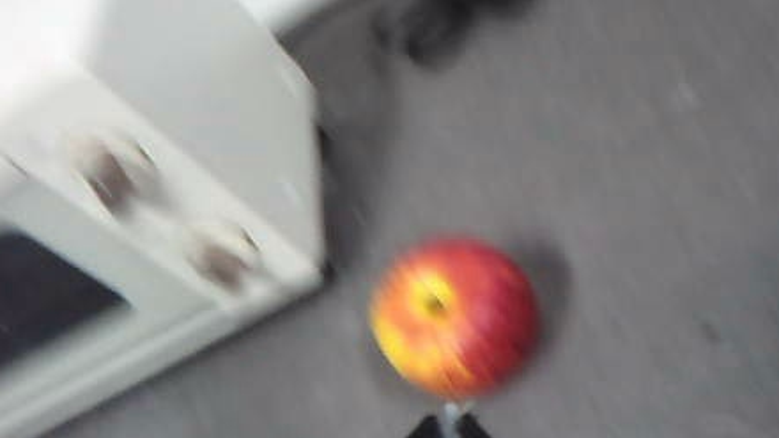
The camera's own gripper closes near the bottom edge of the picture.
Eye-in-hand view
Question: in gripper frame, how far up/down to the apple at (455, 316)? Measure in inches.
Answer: down: 3 in

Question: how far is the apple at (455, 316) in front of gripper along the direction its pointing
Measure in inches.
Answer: 8 in

